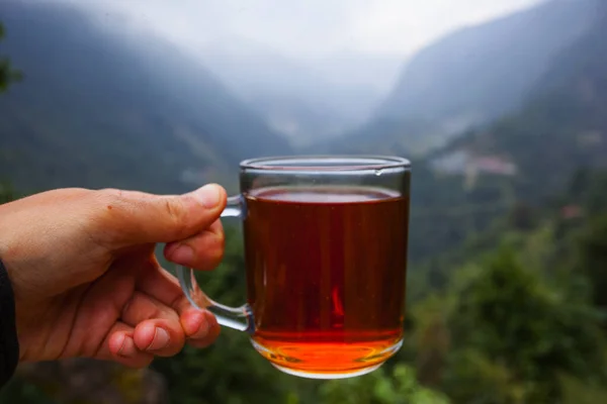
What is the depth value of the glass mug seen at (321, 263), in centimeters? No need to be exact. 35 centimeters
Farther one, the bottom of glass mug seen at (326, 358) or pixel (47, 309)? pixel (47, 309)
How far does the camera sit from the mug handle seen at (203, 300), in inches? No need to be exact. 15 inches
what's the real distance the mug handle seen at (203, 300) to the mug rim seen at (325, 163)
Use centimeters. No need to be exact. 9 centimeters
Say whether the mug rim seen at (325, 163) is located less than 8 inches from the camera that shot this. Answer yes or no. no
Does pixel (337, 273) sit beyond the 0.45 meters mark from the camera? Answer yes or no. no
